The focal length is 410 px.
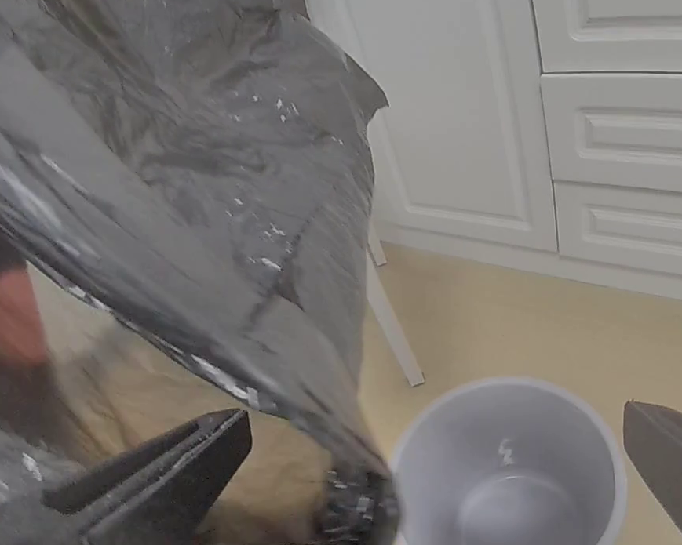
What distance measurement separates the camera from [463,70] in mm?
574

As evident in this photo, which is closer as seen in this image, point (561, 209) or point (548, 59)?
point (548, 59)

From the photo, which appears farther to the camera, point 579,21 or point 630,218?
point 630,218

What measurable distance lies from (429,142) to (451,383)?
17.71 inches

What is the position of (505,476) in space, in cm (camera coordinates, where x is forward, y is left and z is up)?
(52.6, -22.1, -29.9)

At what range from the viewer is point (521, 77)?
1.691ft

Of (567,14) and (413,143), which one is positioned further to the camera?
(413,143)

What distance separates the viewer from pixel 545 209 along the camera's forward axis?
660mm

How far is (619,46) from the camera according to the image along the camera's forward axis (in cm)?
38.9

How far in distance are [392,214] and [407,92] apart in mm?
341

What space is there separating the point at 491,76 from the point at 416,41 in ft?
0.468

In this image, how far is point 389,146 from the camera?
2.657 ft

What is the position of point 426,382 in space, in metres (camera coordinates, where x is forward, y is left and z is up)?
(0.731, -0.151, -0.203)

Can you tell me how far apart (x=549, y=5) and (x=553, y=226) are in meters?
0.394

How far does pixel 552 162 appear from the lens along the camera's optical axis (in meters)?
0.576

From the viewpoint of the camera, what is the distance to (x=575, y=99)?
0.474 metres

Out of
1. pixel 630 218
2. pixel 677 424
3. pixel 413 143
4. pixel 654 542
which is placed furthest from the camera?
pixel 413 143

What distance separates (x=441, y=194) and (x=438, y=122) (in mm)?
172

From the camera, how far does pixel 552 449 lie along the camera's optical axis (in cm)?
43.9

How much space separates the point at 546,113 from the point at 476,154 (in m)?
0.169

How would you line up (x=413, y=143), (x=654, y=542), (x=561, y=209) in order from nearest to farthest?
(x=654, y=542) < (x=561, y=209) < (x=413, y=143)

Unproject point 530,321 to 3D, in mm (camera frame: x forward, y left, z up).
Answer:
(727, -359, -103)

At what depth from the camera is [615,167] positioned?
50.3cm
